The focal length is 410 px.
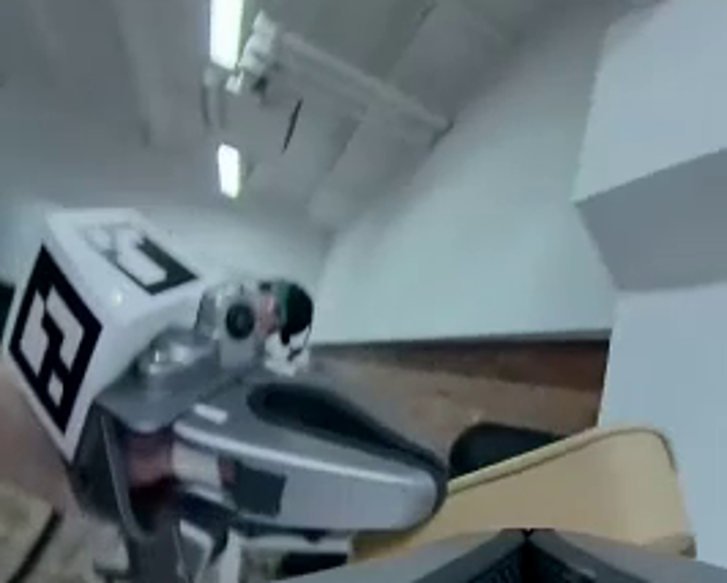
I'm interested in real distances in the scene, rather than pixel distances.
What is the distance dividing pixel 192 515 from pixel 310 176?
14.480 feet

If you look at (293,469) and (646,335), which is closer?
(293,469)

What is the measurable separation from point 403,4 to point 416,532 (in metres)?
2.69

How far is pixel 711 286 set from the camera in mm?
514

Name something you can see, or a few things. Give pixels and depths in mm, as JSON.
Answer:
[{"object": "container", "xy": [608, 474], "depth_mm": 119}]

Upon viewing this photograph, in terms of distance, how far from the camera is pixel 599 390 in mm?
925

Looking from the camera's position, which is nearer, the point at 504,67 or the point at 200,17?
the point at 504,67

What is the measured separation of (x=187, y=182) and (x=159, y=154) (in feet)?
1.39

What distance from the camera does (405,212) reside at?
9.049 feet

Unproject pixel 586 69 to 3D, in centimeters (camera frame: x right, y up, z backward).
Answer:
(72.5, 82.4, -124.4)

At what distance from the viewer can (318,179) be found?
4362 mm

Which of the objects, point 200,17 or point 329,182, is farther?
point 329,182

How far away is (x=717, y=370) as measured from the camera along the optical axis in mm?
459

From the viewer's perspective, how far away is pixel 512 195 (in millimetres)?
1451

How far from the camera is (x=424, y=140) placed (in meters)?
2.73

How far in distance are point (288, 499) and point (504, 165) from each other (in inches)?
66.22

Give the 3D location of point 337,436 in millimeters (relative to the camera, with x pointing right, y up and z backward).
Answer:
(-12, -56, -163)

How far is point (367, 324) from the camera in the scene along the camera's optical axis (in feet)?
9.01
